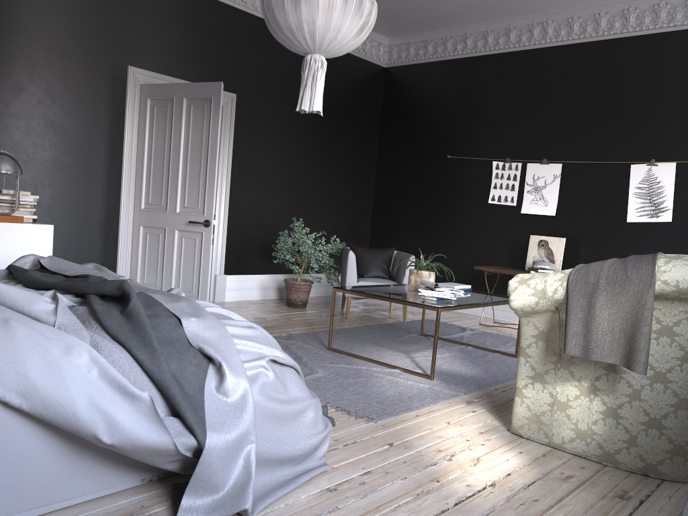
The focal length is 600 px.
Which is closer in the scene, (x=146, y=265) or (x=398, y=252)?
(x=146, y=265)

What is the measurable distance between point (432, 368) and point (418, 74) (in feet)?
18.5

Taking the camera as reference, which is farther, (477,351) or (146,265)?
(146,265)

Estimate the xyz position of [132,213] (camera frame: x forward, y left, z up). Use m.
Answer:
(6.39, 2.27, 0.60)

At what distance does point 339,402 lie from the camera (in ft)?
12.4

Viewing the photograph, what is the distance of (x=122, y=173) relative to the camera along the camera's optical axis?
624 cm

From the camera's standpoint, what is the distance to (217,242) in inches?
286

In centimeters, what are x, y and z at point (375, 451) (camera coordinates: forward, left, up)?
(304, -16, -93)

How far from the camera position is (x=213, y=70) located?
6927 mm

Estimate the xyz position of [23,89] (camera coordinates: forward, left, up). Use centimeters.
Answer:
(546, 293, 165)

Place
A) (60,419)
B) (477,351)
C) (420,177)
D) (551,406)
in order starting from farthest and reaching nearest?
(420,177)
(477,351)
(551,406)
(60,419)

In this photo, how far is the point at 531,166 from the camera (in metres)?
7.65

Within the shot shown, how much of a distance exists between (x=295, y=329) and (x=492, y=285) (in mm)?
3214

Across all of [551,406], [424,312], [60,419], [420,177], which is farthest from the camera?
[420,177]

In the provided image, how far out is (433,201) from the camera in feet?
28.3

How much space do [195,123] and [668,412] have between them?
4.86 m

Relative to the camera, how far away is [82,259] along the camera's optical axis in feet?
19.8

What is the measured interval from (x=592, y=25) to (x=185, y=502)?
7.08 m

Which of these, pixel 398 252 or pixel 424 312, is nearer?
pixel 424 312

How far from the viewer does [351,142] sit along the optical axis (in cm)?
884

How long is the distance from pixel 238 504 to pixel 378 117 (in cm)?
777

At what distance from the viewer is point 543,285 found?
3100mm

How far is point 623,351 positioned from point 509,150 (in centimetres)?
542
